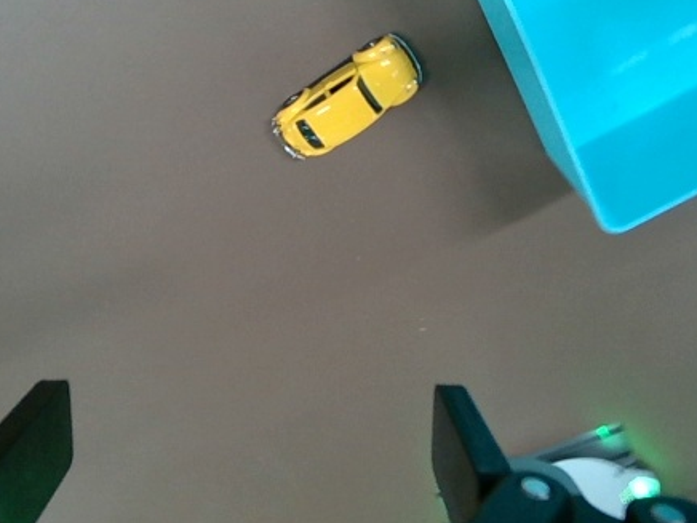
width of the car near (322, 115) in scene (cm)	4.8
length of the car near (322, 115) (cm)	11.5
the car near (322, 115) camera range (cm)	43.1
